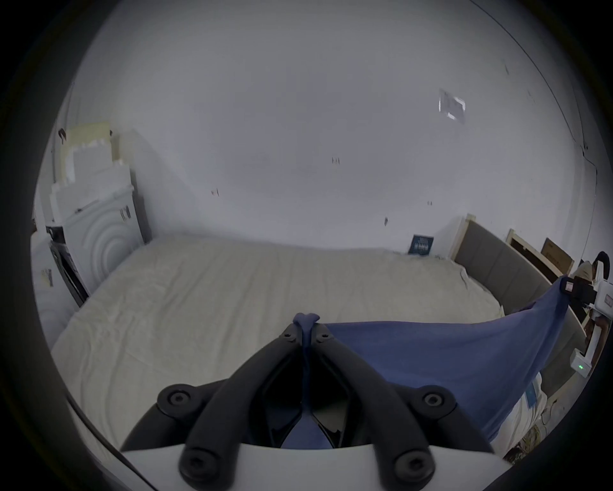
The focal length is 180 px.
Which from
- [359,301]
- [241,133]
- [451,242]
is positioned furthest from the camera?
[451,242]

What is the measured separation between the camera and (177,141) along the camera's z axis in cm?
75.0

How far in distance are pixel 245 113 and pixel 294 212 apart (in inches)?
23.28

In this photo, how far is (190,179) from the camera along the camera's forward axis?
0.865 metres

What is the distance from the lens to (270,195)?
920 mm

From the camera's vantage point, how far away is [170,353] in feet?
1.187

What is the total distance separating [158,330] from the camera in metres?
0.411

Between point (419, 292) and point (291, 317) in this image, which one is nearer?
point (291, 317)

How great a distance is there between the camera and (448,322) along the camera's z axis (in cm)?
53.5

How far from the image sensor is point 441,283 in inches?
30.05

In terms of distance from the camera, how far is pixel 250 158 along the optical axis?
82.8cm

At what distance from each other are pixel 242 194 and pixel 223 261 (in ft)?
1.224

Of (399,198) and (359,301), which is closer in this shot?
(359,301)

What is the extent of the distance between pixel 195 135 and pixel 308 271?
946mm

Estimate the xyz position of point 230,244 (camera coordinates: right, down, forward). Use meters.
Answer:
(-0.422, -0.012, 0.938)

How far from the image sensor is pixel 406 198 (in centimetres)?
91.3

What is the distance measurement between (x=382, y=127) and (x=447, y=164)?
0.474 meters

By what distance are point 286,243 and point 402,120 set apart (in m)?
0.946

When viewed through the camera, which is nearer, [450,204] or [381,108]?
[381,108]

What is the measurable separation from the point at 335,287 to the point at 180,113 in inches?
48.52

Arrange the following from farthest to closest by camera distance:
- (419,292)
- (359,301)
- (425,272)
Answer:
(425,272)
(419,292)
(359,301)

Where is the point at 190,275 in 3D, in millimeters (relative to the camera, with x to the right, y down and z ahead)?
(-498, 126, 667)

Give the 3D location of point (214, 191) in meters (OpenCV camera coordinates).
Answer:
(-0.524, -0.305, 0.906)
